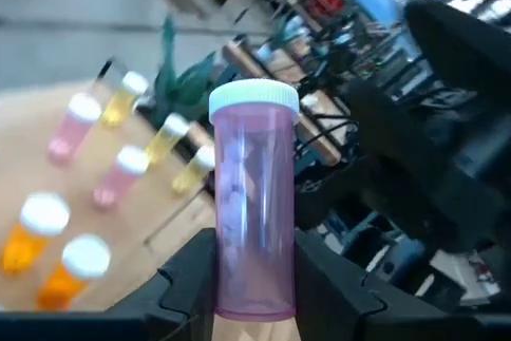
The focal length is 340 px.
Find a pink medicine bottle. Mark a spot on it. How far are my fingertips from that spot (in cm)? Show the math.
Where the fingertips would meet: at (257, 246), depth ≈ 11.0 cm
Pink medicine bottle: at (252, 103), depth ≈ 10.0 cm
Forward = object depth - fingertip depth = 10.0 - 11.0 = -1.0 cm
Right of the fingertips ≈ -0.2 cm
Down from the fingertips ≈ -4.3 cm
Total distance = √(forward² + right² + down²) = √((-1.0)² + (-0.2)² + (-4.3)²) = 4.4 cm
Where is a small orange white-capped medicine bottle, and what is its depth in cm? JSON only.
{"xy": [81, 268], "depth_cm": 20.6}
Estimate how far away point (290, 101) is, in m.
0.104
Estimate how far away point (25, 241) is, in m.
0.216
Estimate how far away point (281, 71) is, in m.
1.858
